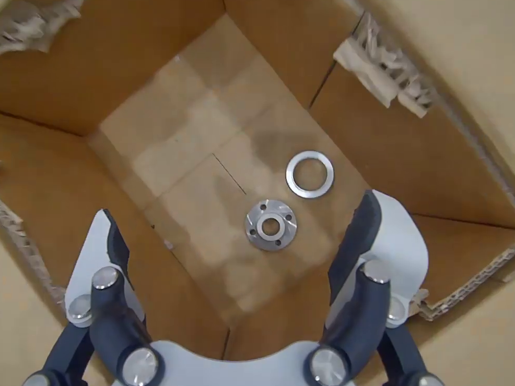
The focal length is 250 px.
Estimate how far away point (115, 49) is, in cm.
22.3
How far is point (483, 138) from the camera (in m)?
0.115
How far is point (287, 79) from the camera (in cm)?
26.6
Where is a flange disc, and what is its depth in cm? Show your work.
Location: (271, 224)
Edges: (245, 220), (297, 231)
Size in pixels = √((297 − 245)² + (231 − 220)²) = 53 px
True size ≈ 5.7 cm
Distance from the camera = focal length × true size ÷ size in pixels = 250 × 5.7 ÷ 53 = 26.9 cm
